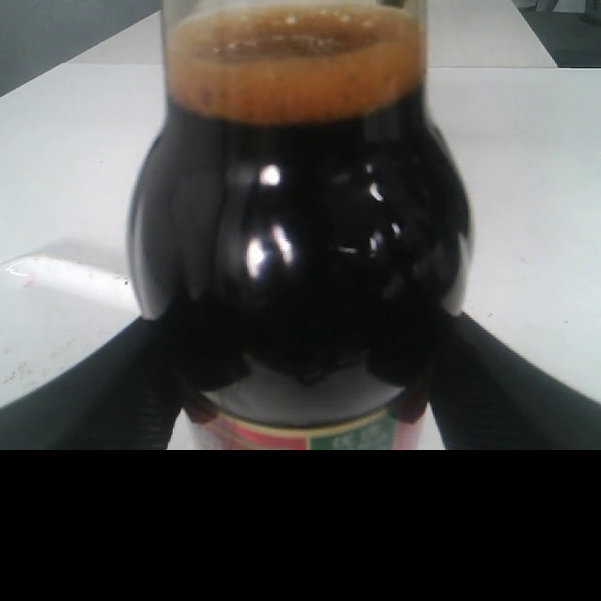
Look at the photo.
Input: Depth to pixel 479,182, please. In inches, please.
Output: 14.3 inches
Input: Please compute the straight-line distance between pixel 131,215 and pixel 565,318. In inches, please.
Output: 11.7 inches
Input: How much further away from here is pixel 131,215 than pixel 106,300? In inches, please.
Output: 2.9 inches
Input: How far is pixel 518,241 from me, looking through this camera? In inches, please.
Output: 11.9 inches
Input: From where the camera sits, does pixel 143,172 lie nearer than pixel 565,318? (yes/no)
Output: no
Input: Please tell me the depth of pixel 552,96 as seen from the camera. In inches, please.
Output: 18.9 inches
